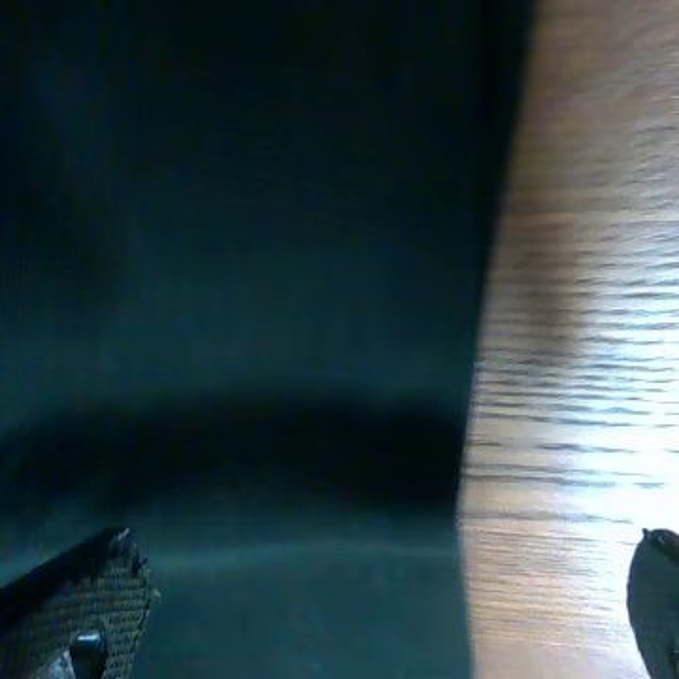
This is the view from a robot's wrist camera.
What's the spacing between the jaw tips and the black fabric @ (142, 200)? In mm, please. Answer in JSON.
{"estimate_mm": 77}
